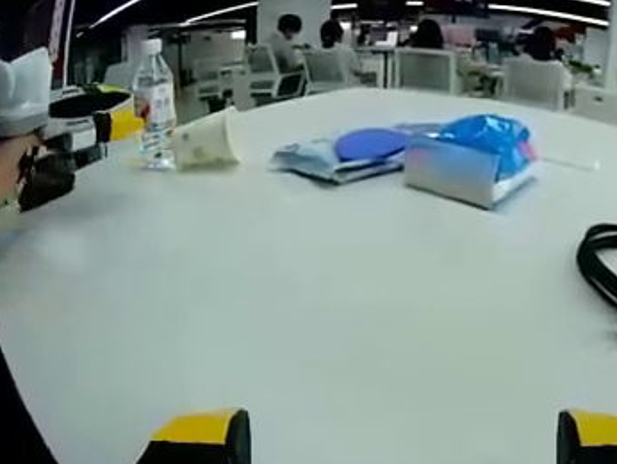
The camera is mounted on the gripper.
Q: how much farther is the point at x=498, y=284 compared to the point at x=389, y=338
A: ~1.1 inches
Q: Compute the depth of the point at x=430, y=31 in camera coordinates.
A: ~129.8 inches
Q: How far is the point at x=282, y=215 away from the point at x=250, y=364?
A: ~6.9 inches
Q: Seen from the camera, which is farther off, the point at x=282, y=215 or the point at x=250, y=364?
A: the point at x=282, y=215
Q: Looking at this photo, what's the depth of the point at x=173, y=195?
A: ~16.2 inches
